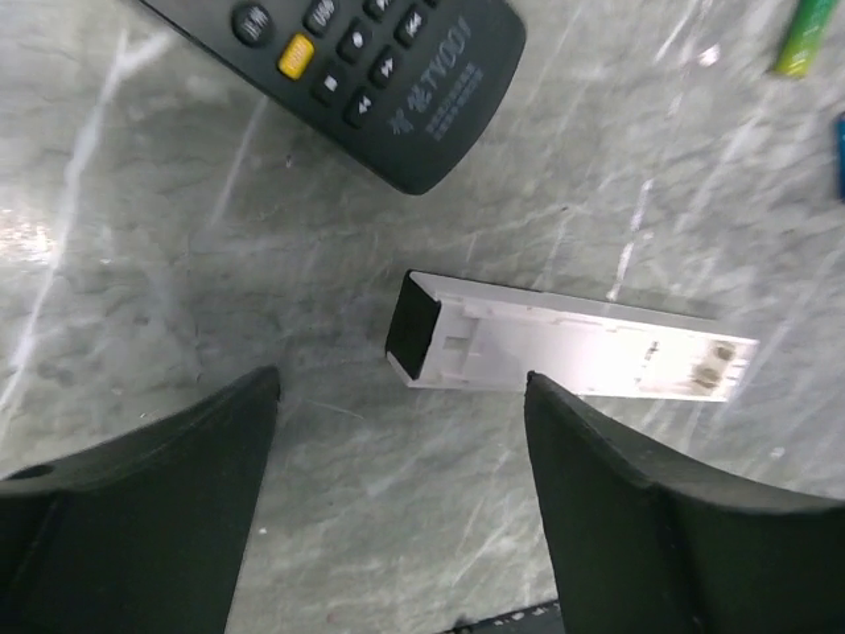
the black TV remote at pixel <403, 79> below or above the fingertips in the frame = above
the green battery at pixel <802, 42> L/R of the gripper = right
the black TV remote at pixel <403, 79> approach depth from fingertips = 3cm
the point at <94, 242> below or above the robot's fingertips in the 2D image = above
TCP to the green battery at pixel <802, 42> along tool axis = 10cm
